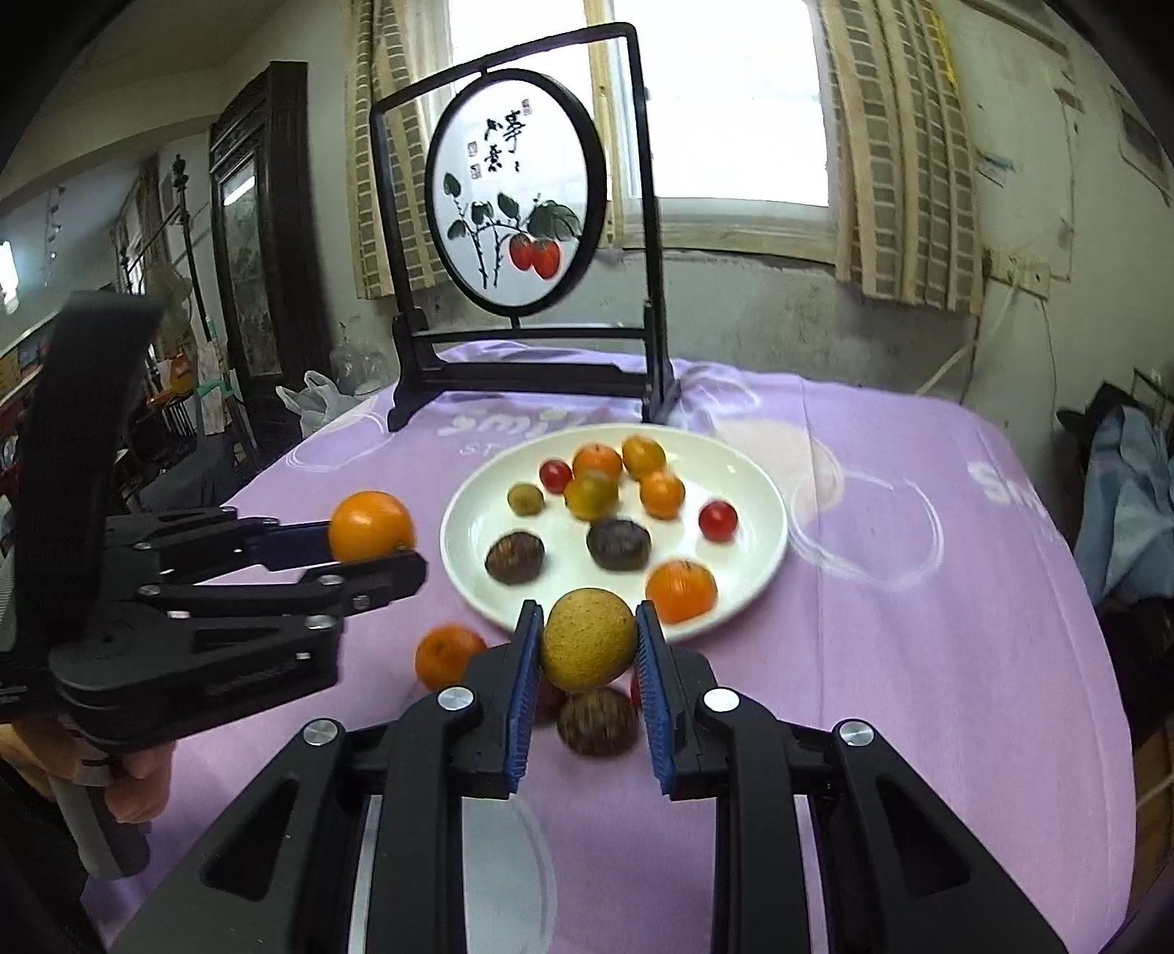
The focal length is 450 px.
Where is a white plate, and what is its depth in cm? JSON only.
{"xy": [478, 514], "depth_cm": 36.6}
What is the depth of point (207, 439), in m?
1.495
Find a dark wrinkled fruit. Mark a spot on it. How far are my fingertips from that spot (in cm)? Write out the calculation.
Where the fingertips would meet: at (593, 624), depth ≈ 12.9 cm
Dark wrinkled fruit: at (515, 558), depth ≈ 30.1 cm
Forward = object depth - fingertip depth = 30.1 - 12.9 = 17.2 cm
Right of the fingertips ≈ -5.1 cm
Down from the fingertips ≈ 0.3 cm
Distance = √(forward² + right² + down²) = √(17.2² + (-5.1)² + 0.3²) = 17.9 cm
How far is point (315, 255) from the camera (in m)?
1.241
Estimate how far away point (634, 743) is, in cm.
21.6
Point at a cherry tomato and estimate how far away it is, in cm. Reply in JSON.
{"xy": [556, 475], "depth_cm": 38.7}
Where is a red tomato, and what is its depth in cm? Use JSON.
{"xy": [719, 518], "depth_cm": 31.8}
